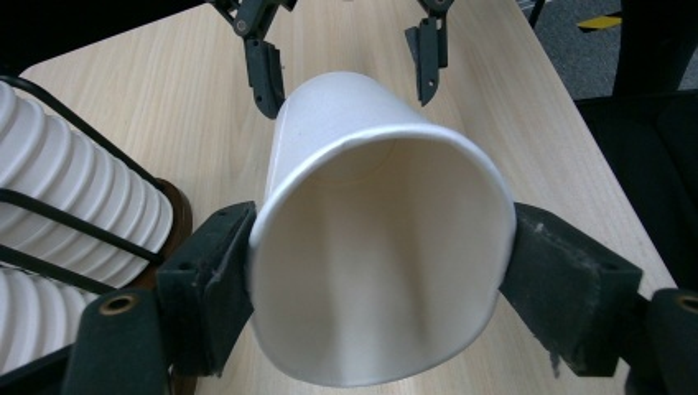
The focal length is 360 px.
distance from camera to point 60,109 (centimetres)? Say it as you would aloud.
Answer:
twenty-one centimetres
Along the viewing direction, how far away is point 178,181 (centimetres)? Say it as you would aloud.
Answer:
thirty centimetres
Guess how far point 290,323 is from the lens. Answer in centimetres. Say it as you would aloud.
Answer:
ten centimetres
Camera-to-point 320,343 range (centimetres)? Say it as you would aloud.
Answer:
ten centimetres
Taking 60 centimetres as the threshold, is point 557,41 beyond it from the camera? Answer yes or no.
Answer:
yes
